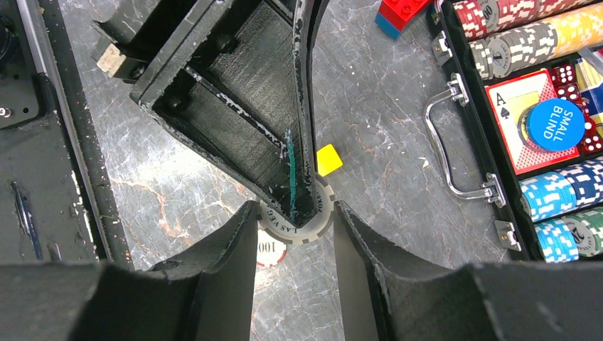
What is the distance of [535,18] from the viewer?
0.301 meters

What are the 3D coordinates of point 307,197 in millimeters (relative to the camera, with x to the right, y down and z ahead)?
(3, 11, 136)

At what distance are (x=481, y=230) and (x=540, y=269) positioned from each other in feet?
1.095

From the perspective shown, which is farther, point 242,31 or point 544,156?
point 544,156

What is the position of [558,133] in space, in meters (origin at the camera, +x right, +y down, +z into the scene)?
(0.242, -0.035, 0.284)

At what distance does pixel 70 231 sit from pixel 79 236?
13mm

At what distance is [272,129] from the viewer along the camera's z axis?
125mm

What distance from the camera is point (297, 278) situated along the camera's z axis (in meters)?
0.322

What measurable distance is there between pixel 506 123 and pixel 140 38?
0.322m

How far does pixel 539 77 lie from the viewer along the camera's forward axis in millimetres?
301

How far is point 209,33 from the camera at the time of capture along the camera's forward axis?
104 mm

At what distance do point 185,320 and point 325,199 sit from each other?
100 mm

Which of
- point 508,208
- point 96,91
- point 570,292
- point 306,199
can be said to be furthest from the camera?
point 96,91

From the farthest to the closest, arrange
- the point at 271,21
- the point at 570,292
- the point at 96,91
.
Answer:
the point at 96,91 → the point at 271,21 → the point at 570,292

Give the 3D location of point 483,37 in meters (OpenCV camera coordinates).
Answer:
(0.188, -0.137, 0.311)

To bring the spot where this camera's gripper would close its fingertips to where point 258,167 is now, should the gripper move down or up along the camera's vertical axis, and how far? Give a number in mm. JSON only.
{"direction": "up", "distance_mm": 19}

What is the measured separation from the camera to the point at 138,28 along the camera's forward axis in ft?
0.331

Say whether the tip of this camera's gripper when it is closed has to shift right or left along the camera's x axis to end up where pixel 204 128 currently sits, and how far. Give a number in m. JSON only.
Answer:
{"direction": "left", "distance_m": 0.038}

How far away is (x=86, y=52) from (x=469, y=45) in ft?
1.348

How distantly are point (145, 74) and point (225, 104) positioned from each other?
0.097ft

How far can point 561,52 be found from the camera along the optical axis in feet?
0.964

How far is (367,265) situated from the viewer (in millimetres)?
72

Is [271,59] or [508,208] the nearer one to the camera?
[271,59]

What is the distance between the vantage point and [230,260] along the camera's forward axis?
0.259 ft

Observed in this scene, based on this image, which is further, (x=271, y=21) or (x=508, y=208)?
(x=508, y=208)

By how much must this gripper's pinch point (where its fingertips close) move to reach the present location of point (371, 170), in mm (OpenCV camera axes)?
(77, -19, 178)

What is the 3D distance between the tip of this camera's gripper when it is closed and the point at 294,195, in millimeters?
16
